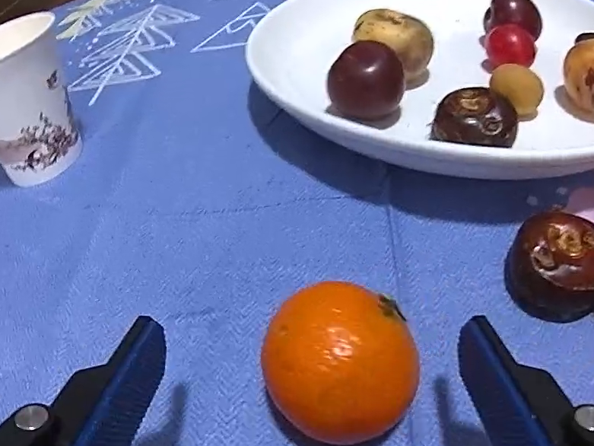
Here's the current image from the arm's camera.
1. If the paper cup were dragged vertically to the bottom of the photo, would the bottom-right quarter contain it? Answer in JSON.
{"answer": "no"}
2. If the big orange at <340, 356> drifted to the left in the image and the paper cup didn't move, would the two get closer horizontally? Answer in JSON.
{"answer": "yes"}
3. If y counts upward from the bottom of the image, does min(y of the big orange at <340, 356>, y of the paper cup) equal the y of the big orange at <340, 356>? Answer in JSON.
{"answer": "yes"}
